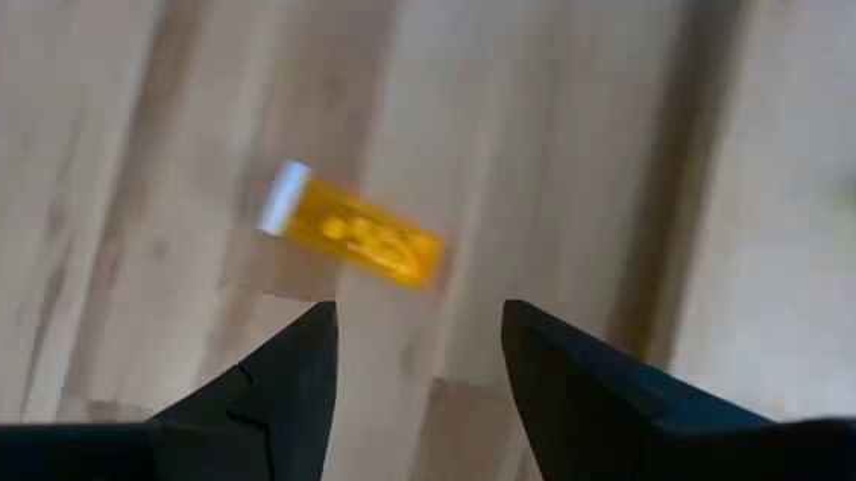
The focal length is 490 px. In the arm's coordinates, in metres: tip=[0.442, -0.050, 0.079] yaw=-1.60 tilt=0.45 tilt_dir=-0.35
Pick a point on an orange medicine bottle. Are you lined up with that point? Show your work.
Orange medicine bottle: at (313, 214)
Where the gripper would land: (376, 297)
Gap right in the image ≈ -0.025 m
Gap up in the image ≈ 0.032 m
Image right, in the arm's axes = (cos(yaw), sin(yaw)) = (cos(-1.60), sin(-1.60)) = (-0.029, -1.000)
Image up, in the arm's axes = (-sin(yaw), cos(yaw)) = (1.000, -0.029)
Move = gap right × image right + gap up × image up = -0.025 × (-0.029, -1.000) + 0.032 × (1.000, -0.029) = (0.033, 0.024) m
New position = tip + move = (0.442, -0.050) + (0.033, 0.024) = (0.475, -0.026) m
Length of the move = √(0.033² + 0.024²) = 0.041 m
Lined up (within 0.02 m)? 0.041 ≥ 0.02, so no
